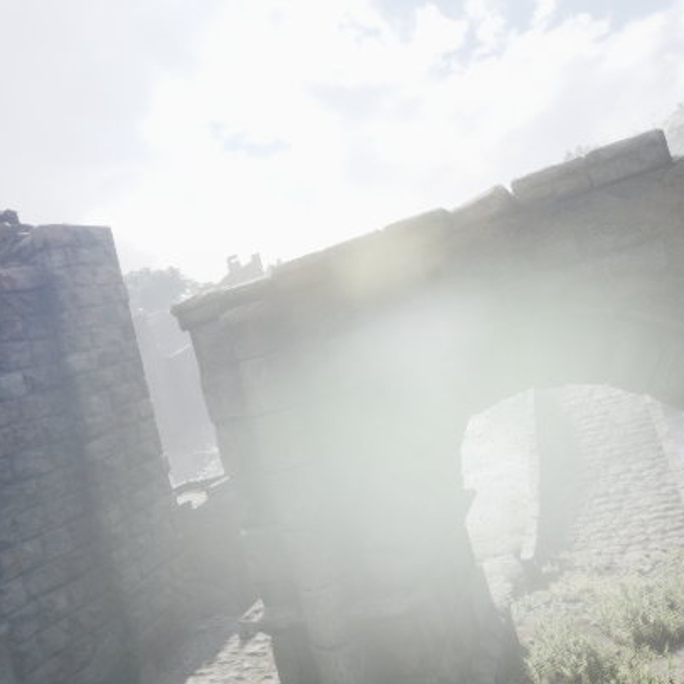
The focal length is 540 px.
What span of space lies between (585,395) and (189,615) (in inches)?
550

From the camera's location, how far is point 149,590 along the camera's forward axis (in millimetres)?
9704

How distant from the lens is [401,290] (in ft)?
18.4

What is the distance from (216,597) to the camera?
11.0 metres

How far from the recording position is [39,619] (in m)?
8.58

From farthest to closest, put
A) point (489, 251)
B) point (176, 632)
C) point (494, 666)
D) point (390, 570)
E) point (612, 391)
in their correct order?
point (612, 391) > point (176, 632) > point (494, 666) > point (390, 570) > point (489, 251)

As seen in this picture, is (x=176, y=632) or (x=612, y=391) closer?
(x=176, y=632)

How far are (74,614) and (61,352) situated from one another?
13.0 ft

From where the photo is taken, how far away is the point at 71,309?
375 inches

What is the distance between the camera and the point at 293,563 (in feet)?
20.2

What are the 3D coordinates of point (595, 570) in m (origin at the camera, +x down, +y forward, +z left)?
(5.00, 11.84, -5.65)

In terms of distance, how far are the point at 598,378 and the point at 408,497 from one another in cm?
232

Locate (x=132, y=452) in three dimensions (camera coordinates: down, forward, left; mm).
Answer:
(1841, 9939, 3529)

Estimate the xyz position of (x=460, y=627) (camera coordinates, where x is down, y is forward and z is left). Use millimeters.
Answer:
(3536, 6955, -1529)

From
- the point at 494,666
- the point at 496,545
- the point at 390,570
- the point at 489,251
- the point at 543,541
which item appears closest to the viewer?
the point at 489,251

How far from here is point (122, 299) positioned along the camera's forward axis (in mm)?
10367

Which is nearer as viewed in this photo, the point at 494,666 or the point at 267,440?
the point at 267,440

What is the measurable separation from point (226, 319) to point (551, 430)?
47.6 feet

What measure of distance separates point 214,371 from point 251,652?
468 cm

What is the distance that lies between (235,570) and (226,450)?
590 cm

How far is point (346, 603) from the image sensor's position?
6043 mm

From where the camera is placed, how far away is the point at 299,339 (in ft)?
20.1
